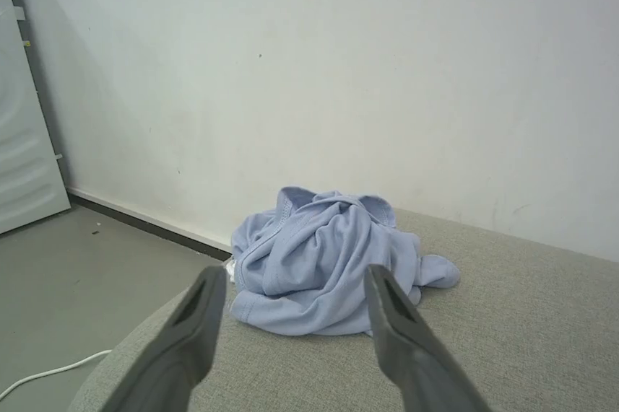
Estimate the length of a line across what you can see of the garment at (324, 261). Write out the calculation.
Physical size ≈ 22.3 cm
Edge pixels: (233, 260), (454, 264)
Size in the image = √((454 - 233)² + (264 - 260)²) = 221 px
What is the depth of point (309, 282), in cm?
31.6
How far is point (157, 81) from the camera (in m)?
0.944
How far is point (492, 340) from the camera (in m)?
0.302
